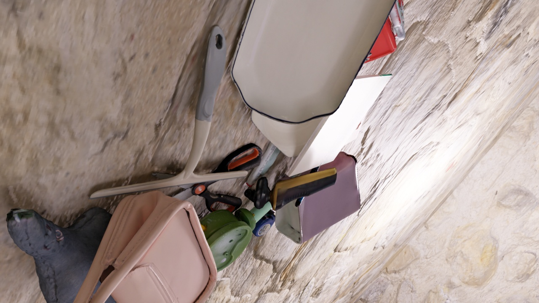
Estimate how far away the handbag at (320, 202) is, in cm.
85.1
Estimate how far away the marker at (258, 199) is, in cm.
79.5
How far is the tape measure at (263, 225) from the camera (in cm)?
85.9
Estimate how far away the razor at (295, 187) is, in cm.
71.8
